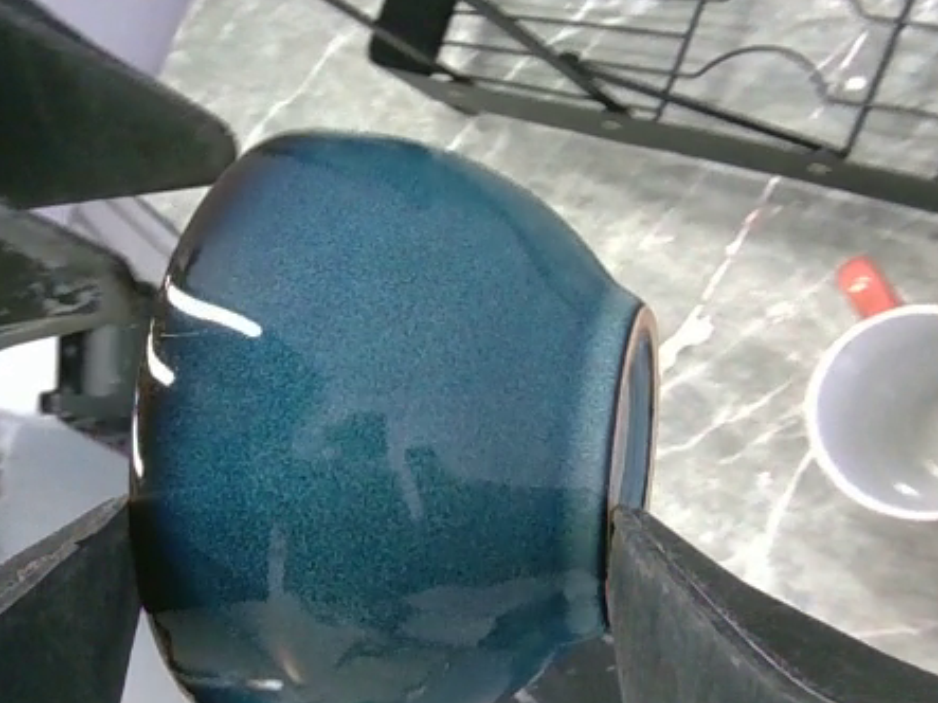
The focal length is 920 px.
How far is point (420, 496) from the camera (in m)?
0.131
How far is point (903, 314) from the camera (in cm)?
29.4
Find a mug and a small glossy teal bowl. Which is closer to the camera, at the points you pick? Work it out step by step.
Mug: pixel (926, 397), depth ≈ 34.7 cm
Small glossy teal bowl: pixel (397, 418), depth ≈ 13.1 cm
Comparison: 13.1 < 34.7
Answer: small glossy teal bowl
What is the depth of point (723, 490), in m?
0.416
